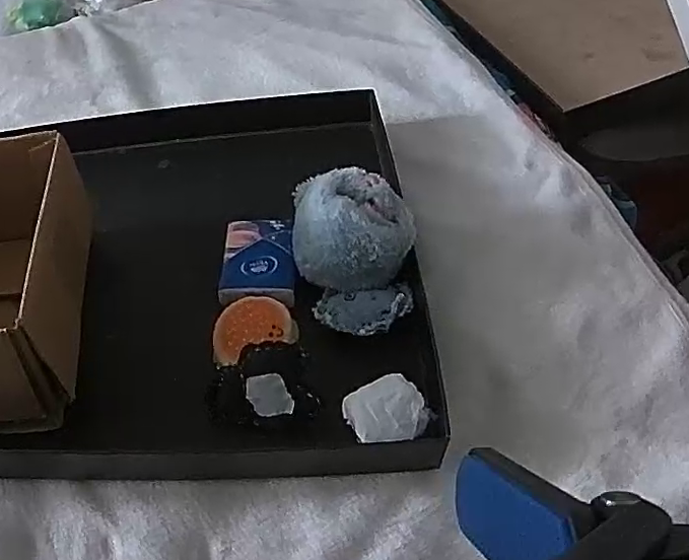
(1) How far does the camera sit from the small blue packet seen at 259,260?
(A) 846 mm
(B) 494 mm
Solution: (B) 494 mm
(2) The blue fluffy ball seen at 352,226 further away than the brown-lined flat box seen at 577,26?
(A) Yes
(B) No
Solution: (B) No
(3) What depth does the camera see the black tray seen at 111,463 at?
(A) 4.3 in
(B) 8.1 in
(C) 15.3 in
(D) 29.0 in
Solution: (C) 15.3 in
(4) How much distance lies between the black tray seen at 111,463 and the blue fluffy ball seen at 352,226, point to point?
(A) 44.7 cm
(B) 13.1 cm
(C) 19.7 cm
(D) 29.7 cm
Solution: (C) 19.7 cm
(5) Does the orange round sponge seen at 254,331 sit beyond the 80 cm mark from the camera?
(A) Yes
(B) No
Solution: (B) No
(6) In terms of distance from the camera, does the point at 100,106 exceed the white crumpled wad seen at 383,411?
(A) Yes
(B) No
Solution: (A) Yes
